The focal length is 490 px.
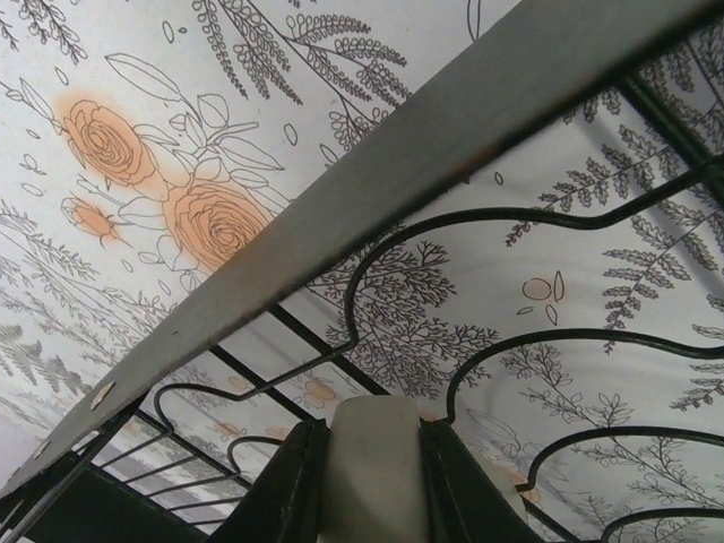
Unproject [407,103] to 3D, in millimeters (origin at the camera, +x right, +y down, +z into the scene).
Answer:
(9, -33, 97)

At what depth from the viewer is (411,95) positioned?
0.325 feet

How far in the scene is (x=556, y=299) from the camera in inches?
4.83

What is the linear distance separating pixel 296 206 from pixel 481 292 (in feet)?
0.175

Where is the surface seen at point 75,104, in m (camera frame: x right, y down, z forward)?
(-0.078, -0.045, 0.132)

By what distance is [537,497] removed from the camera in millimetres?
194

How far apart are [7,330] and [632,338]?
0.300 metres

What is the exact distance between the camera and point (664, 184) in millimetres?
94

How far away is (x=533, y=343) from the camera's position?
0.136 meters

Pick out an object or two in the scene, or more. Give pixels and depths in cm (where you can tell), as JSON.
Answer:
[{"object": "cream mug", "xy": [373, 437], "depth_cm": 8.6}, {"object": "rack", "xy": [447, 147]}]

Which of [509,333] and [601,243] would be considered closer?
[601,243]

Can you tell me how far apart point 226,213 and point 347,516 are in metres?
0.093

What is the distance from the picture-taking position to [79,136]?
5.53 inches

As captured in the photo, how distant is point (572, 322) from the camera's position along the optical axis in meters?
0.126

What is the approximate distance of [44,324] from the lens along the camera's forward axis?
242 mm

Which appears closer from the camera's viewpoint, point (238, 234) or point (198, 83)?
point (198, 83)

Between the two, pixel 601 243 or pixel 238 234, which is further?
pixel 238 234

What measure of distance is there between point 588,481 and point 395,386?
0.078m
